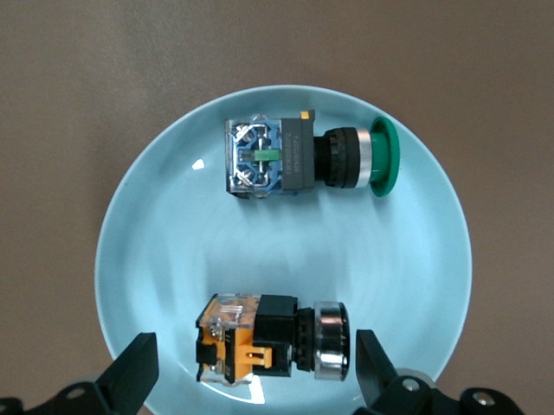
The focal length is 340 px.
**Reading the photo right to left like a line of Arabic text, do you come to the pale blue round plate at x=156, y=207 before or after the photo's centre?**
after

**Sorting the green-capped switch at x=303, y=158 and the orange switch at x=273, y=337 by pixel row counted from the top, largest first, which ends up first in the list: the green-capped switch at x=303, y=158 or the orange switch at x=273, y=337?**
the orange switch

